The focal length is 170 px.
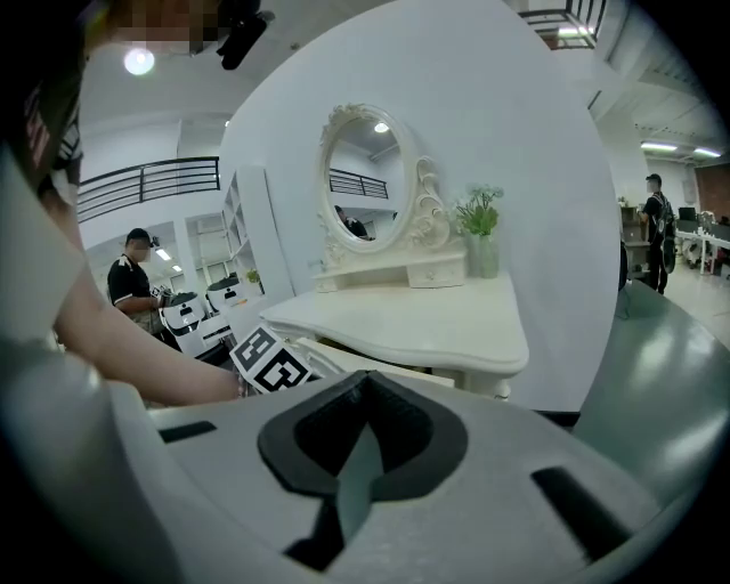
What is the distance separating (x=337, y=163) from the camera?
2.456 feet

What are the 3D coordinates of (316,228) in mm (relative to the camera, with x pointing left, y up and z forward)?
(310, 355, 1001)

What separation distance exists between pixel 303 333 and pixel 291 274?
3.253ft

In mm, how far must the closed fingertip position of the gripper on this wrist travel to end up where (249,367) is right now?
151

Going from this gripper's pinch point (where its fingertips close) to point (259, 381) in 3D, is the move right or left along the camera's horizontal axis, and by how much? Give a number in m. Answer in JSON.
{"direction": "left", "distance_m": 0.118}

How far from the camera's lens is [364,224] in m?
0.769

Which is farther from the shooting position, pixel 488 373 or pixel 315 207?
pixel 315 207

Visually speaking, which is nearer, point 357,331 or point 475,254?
point 357,331

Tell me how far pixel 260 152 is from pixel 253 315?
1497 millimetres

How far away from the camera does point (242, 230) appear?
1325 mm

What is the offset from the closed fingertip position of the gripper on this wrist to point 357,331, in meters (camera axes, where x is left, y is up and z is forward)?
(0.012, -0.039, 0.236)

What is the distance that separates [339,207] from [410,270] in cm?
54.3

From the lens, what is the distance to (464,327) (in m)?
0.254

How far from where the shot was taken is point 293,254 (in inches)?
50.28

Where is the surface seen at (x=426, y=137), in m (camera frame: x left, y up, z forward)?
(-0.214, 0.541, 0.487)

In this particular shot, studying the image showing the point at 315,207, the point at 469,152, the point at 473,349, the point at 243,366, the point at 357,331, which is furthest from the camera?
the point at 315,207

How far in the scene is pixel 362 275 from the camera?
30.82 inches

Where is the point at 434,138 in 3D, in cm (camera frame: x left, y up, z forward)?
(-23.8, 52.5, 47.3)

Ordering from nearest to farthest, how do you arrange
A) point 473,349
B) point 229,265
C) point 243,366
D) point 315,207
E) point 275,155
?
point 243,366
point 473,349
point 315,207
point 275,155
point 229,265

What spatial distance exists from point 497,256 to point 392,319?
14.35 inches

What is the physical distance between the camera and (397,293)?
1.764ft

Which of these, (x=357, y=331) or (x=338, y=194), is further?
(x=338, y=194)

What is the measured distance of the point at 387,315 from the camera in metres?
0.391

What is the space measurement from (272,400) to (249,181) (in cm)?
170.9

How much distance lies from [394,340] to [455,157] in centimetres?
61.0

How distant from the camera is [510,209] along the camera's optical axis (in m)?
0.412

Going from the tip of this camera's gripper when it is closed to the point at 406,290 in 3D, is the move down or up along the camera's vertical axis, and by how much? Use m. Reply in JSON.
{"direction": "up", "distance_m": 0.040}
